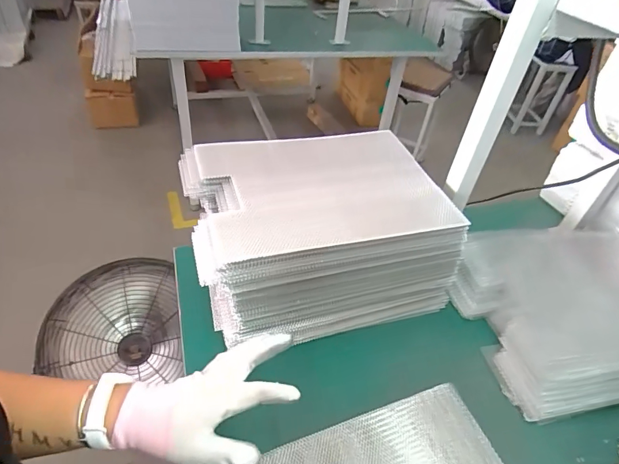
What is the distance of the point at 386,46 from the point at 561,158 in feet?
2.841

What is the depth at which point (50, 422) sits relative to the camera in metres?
0.371

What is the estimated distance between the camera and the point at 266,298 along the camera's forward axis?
49.9cm

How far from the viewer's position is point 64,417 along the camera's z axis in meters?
0.375

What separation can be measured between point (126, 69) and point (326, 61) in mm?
1283

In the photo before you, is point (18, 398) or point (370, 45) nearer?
point (18, 398)

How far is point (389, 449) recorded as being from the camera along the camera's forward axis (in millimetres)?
468

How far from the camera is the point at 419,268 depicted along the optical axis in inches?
22.16

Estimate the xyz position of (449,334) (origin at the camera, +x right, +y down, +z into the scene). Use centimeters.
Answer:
(21.7, 15.9, 62.1)

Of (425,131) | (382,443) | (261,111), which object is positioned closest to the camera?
(382,443)

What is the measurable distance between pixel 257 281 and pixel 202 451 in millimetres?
180

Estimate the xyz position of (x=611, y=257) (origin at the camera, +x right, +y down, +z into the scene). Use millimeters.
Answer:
(493, 42, 650)

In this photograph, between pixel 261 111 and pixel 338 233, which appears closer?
pixel 338 233

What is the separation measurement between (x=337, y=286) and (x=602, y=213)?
58.2 centimetres

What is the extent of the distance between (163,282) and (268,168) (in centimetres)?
62.0

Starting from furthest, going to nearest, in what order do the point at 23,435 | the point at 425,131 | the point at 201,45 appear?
the point at 425,131 > the point at 201,45 > the point at 23,435

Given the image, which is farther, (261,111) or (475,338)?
(261,111)

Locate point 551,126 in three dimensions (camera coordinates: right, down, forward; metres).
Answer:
(1.491, -0.653, 2.462)

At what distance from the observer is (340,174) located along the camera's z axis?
0.569 metres

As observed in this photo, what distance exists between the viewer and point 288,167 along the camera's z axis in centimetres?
58.8

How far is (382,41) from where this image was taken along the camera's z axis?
149.6cm

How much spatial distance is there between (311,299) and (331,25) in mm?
1670

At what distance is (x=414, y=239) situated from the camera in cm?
51.6
